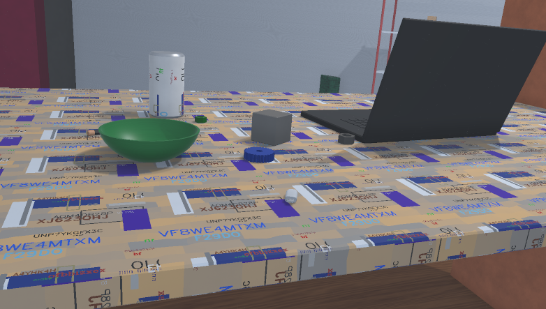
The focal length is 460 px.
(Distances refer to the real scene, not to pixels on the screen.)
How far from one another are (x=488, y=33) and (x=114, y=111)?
704 mm

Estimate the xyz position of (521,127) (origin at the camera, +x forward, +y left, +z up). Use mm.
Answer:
(1057, -571, 61)

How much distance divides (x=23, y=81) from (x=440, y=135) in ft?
8.014

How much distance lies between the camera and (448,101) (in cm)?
84.0

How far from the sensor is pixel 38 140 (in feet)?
2.273

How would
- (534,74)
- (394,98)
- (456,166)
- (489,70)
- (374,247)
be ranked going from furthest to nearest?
(534,74) > (489,70) > (394,98) > (456,166) > (374,247)

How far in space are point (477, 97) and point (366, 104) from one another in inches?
14.73

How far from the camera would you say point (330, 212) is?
1.660 feet

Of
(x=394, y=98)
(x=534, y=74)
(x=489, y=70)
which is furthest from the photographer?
(x=534, y=74)

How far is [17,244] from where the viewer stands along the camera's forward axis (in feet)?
1.293

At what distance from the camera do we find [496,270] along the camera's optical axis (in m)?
1.572

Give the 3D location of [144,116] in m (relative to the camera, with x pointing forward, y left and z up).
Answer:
(0.901, 0.247, 0.074)

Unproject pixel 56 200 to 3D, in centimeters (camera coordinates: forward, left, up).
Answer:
(48.7, 22.6, -4.8)

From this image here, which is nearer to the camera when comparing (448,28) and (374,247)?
(374,247)

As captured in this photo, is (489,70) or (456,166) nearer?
(456,166)

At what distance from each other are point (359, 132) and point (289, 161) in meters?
0.213

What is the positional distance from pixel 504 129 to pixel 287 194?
0.711 metres

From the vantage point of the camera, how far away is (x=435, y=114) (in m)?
0.846

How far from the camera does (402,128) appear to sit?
831 mm

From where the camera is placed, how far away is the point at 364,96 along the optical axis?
1.355m

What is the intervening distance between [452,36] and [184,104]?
0.576 meters

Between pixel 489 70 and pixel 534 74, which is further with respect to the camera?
pixel 534 74

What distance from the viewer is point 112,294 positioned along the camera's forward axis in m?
0.364
